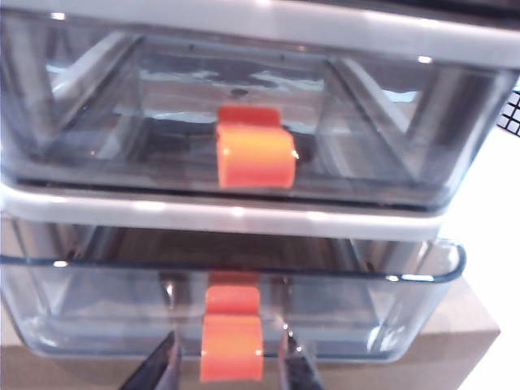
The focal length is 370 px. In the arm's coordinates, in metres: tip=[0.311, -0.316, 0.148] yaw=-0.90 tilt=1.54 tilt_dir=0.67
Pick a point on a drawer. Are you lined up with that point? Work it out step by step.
Drawer: at (231, 313)
Where the gripper would land if lowered vertically: (227, 367)
Offset right in the picture: about 0.000 m
Offset up in the picture: about 0.016 m
Picture right, in the arm's axes = (cos(yaw), sin(yaw)) = (cos(-0.90), sin(-0.90)) = (0.622, -0.783)
Picture up, in the arm's axes = (-sin(yaw), cos(yaw)) = (0.783, 0.622)
Move = offset right * picture right + offset up * picture up = 0.000 * (0.622, -0.783) + 0.016 * (0.783, 0.622) = (0.013, 0.010) m
Target = tip + move = (0.311, -0.316) + (0.013, 0.010) = (0.324, -0.306) m
Length of the move = sqrt(0.013^2 + 0.010^2) = 0.016 m
Lined up (within 0.02 m)? 0.016 < 0.02, so yes
